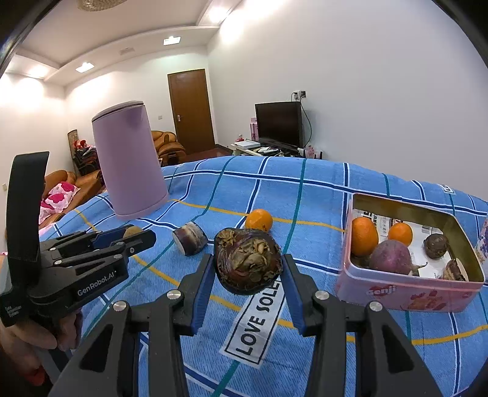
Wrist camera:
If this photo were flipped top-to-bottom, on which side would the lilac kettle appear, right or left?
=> left
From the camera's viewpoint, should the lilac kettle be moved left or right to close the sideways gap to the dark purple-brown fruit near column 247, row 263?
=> right
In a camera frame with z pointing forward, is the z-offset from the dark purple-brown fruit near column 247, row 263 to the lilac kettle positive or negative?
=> positive
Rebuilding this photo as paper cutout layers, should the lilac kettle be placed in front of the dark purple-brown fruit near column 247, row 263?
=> no
